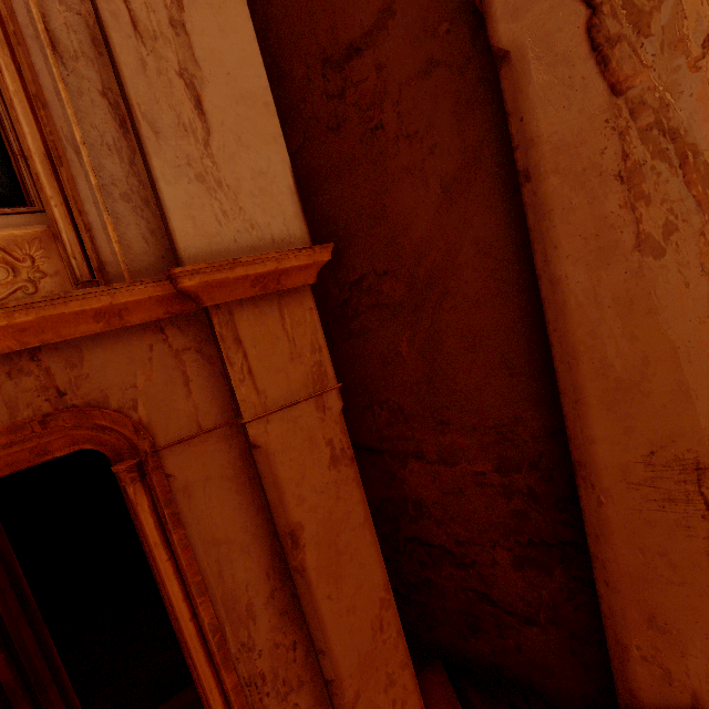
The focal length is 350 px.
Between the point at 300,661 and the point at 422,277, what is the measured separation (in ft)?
9.95

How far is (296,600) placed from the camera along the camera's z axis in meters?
2.47

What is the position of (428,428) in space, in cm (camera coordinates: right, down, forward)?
(71, 71, 341)

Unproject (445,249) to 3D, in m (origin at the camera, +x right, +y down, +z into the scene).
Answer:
(0.75, -0.85, 2.89)

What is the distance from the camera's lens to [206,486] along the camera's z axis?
219cm

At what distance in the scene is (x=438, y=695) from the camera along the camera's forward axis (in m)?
3.79

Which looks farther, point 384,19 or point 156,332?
point 384,19

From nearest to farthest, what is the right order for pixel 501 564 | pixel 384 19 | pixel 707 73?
pixel 707 73 < pixel 384 19 < pixel 501 564

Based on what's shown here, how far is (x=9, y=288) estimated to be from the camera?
1.94 metres

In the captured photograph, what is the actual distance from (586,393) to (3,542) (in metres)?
5.47

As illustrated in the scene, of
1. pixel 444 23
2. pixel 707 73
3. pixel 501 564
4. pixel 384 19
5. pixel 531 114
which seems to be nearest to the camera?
pixel 707 73

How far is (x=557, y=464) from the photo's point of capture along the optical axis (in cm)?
285

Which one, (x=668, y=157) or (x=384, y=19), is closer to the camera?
(x=668, y=157)

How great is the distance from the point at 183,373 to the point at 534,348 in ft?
8.17

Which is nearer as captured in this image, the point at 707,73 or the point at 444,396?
the point at 707,73

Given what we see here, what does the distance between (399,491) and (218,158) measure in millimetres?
3383

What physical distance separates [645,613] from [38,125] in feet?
15.8

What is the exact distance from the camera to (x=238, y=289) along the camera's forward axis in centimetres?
211

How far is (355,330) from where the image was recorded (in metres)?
3.58

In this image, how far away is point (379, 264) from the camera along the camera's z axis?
325cm

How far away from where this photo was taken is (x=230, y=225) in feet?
6.79

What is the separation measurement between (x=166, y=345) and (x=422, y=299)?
6.66 ft

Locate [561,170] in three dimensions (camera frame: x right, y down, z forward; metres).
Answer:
(1.21, -1.08, 2.07)
